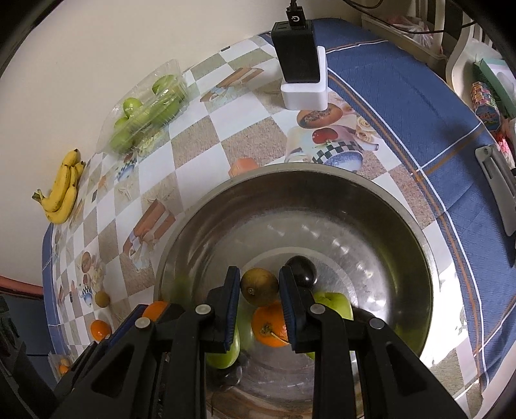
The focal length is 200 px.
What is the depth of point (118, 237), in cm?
23.9
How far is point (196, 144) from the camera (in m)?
0.23
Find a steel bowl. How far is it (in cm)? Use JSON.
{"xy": [403, 226], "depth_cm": 11.2}
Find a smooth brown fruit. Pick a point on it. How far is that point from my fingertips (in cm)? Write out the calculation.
Where the fingertips would meet: pixel (258, 276), depth ≈ 12.9 cm
Smooth brown fruit: pixel (259, 287), depth ≈ 11.9 cm
Forward = object depth − fingertip depth = 11.9 − 12.9 = -1.0 cm
Right of the fingertips ≈ 0.0 cm
Down from the fingertips ≈ 0.4 cm
Straight-line distance = √(forward² + right² + down²) = √((-1.0)² + 0.0² + 0.4²) = 1.1 cm
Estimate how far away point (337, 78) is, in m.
0.19
